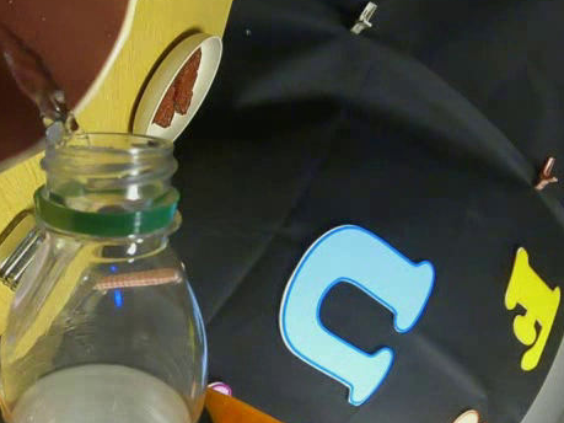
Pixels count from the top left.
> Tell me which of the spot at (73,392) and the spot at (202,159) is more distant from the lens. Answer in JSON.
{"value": "spot at (202,159)"}
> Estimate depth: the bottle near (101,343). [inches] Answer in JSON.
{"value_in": 3.1}
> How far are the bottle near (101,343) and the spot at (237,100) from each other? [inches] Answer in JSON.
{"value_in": 29.4}
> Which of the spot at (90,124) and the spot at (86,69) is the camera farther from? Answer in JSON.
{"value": "spot at (90,124)"}
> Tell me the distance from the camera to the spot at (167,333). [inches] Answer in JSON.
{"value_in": 3.4}
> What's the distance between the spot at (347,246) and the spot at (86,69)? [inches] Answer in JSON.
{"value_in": 26.0}
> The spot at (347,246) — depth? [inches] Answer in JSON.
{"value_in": 28.7}
